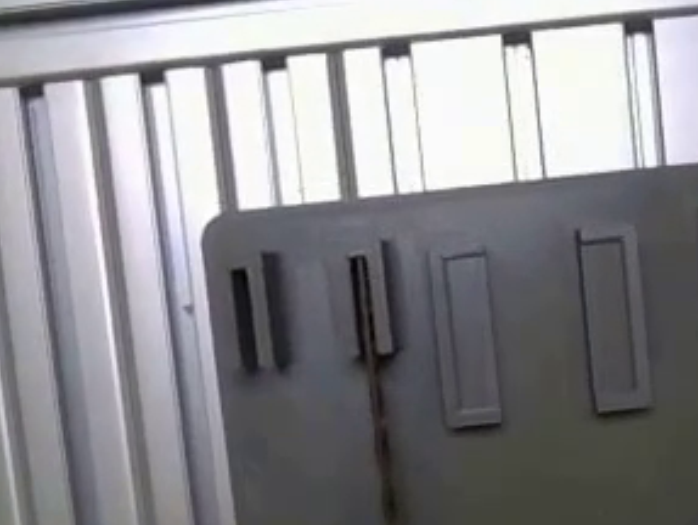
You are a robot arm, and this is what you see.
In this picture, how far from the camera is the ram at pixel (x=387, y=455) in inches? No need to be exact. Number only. 12
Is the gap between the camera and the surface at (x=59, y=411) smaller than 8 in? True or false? false
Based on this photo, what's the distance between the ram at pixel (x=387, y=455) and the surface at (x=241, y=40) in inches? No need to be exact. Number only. 6
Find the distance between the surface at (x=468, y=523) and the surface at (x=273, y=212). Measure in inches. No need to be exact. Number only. 5
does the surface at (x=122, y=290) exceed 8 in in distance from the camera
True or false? true
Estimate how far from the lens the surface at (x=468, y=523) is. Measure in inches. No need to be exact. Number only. 12
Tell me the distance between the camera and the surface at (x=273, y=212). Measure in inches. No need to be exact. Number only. 12
